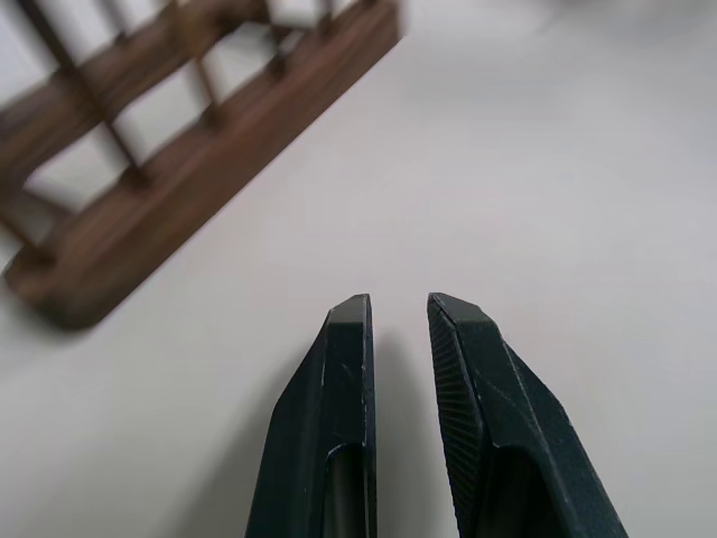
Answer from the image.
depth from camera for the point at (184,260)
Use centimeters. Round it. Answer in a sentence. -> In camera coordinates, the point at (184,260) has a depth of 16 centimeters.
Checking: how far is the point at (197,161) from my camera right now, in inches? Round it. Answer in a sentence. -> The range from the camera to the point at (197,161) is 6 inches.
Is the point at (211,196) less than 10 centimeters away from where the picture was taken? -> No
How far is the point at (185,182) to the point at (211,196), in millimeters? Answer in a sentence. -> The point at (185,182) and the point at (211,196) are 11 millimeters apart.
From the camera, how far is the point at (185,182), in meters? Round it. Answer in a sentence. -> The camera is separated from the point at (185,182) by 0.15 meters.
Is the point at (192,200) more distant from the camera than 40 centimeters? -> No
